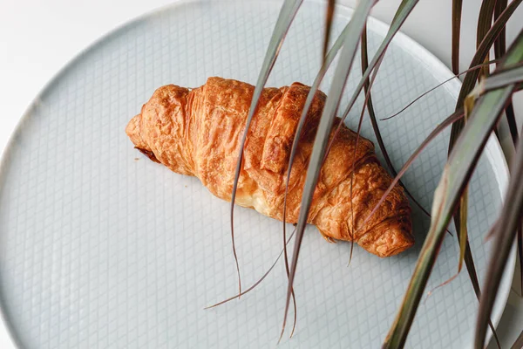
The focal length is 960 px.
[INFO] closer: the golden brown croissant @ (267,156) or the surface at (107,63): golden brown croissant @ (267,156)
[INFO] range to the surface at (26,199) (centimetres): 52.5
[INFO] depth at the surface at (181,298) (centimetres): 49.6
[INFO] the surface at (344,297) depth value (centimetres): 49.0
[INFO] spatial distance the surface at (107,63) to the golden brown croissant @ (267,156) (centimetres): 14.8
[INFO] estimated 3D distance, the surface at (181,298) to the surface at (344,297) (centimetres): 8.4
